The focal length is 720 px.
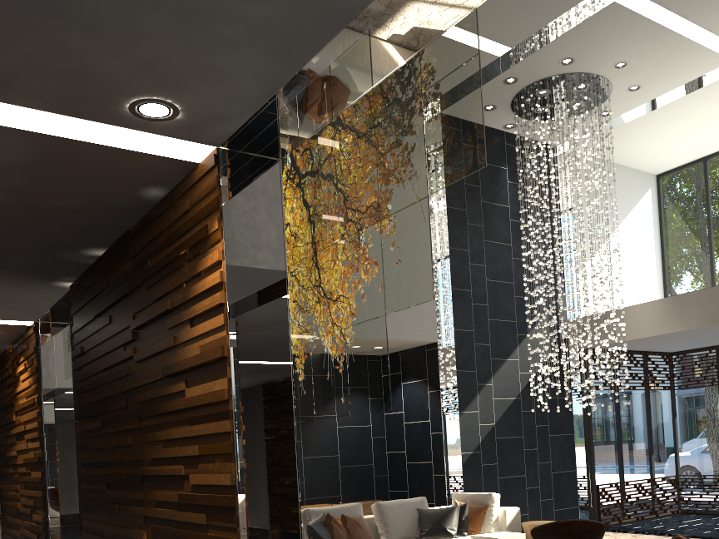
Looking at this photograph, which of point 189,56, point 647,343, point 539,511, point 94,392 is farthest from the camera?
point 647,343

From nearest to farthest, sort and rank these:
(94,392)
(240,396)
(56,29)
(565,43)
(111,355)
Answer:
(56,29), (240,396), (111,355), (94,392), (565,43)

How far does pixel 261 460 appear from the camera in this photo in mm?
3108

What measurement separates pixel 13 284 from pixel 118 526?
2.08 meters

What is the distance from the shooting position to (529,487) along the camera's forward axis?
9886 mm

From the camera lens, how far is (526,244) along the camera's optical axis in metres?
10.9

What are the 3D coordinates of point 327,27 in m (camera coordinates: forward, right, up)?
(2.56, -0.10, 0.75)

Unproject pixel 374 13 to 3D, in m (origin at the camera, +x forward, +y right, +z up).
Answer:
(2.49, 0.05, 0.78)

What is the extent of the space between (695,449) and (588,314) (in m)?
4.52

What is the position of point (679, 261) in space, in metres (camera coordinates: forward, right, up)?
(12.53, 5.49, 0.13)

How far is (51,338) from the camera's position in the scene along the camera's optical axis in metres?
6.88

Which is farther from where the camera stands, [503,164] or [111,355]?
[503,164]

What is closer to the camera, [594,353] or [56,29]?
[56,29]

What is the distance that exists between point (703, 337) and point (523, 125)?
13.4ft

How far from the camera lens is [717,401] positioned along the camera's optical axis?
11516mm

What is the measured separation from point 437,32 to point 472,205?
7925 mm

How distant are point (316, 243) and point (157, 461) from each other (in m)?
1.89

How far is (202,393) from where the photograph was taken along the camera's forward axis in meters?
3.30

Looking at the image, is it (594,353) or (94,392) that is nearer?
(94,392)

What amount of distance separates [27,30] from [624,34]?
25.4ft

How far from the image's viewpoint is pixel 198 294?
3437 mm

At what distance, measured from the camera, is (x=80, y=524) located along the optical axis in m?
6.54

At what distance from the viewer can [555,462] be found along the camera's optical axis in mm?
10290
